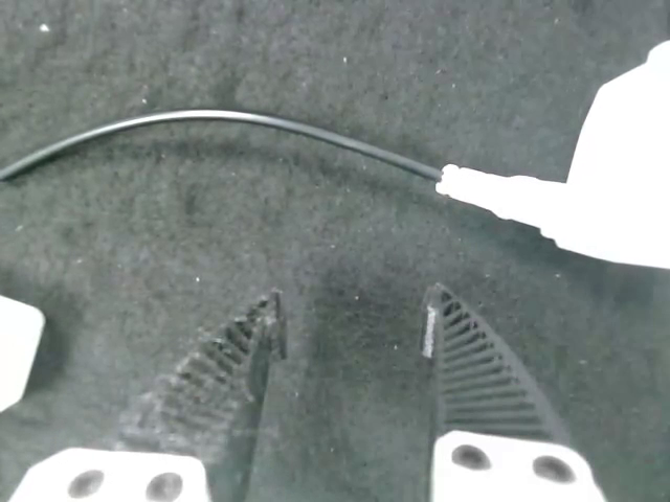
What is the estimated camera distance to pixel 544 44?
0.136 m

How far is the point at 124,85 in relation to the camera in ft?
0.448

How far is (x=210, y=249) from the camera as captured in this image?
138 millimetres

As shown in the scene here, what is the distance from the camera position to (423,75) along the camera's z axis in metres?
0.137

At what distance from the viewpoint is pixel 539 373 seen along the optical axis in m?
0.138

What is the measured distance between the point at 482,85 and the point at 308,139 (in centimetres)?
5.2

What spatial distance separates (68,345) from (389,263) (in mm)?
96

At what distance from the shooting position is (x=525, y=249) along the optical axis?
0.452 ft

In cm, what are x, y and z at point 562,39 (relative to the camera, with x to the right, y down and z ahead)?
(6.7, -5.8, 13.6)

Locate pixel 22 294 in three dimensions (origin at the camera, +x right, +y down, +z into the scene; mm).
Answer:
(-89, 15, 138)

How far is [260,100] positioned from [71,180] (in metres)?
0.059

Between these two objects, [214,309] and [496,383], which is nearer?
[496,383]

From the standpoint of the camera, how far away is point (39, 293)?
138 mm

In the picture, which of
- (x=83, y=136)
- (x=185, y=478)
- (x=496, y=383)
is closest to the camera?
(x=185, y=478)

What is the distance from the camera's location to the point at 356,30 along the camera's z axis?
0.447ft

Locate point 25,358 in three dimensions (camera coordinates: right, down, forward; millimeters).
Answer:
(-87, 33, 136)

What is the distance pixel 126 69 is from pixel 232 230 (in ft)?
0.180

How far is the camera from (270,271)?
5.43 inches

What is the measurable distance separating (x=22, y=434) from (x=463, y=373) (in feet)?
0.421

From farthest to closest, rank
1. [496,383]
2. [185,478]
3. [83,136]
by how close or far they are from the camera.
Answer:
[83,136], [496,383], [185,478]

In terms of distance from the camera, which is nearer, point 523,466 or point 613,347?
point 523,466

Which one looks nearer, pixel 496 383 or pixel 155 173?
pixel 496 383
